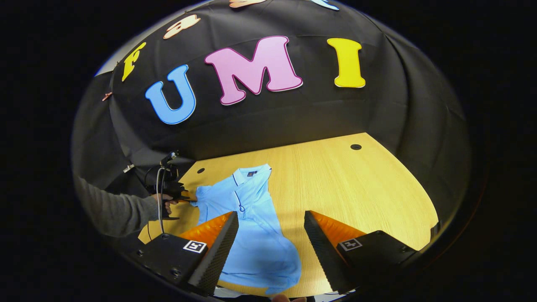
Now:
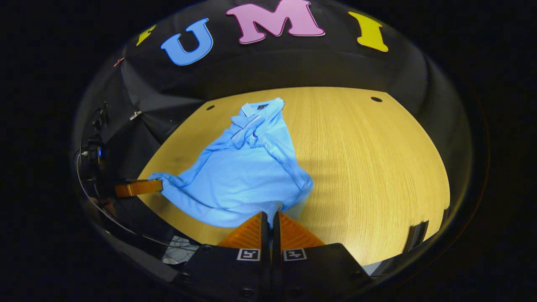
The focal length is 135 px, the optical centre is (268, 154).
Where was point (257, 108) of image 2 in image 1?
[247, 175]
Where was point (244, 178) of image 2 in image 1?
[241, 248]
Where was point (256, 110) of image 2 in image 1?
[245, 178]
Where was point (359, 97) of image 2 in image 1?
[338, 148]
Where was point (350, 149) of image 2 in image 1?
[330, 215]
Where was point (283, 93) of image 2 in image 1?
[268, 155]
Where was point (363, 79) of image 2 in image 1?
[341, 127]
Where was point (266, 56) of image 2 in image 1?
[247, 118]
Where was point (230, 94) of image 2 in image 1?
[217, 155]
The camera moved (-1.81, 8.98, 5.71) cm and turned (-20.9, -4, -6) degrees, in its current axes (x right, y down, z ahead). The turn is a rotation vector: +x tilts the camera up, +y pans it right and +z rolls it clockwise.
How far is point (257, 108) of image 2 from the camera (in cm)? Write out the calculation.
Match in image 1: (247, 175)
Lens distortion: too large to triangulate
Depth by eye ≈ 49.8 cm
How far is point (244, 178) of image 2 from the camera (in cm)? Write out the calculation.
Match in image 1: (241, 248)
Lens distortion: too large to triangulate
Depth by eye ≈ 26.5 cm
